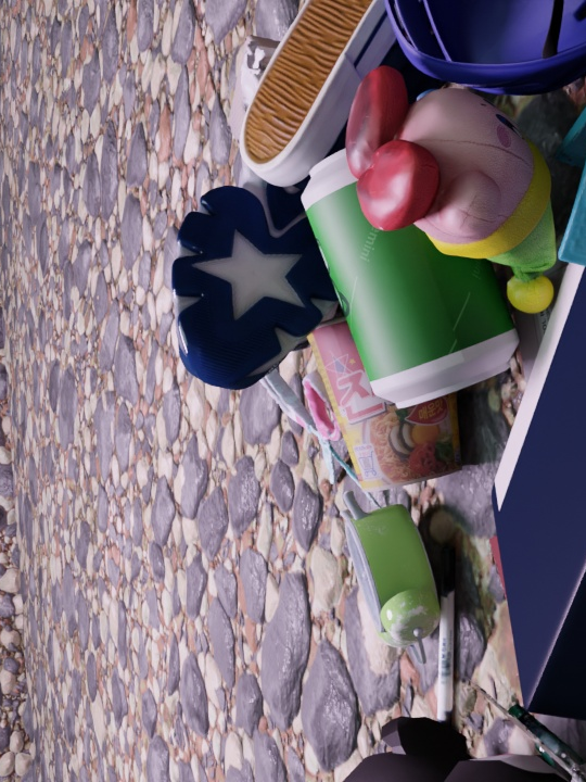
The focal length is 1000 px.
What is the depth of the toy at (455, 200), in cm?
49.5
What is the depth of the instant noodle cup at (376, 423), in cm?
64.7
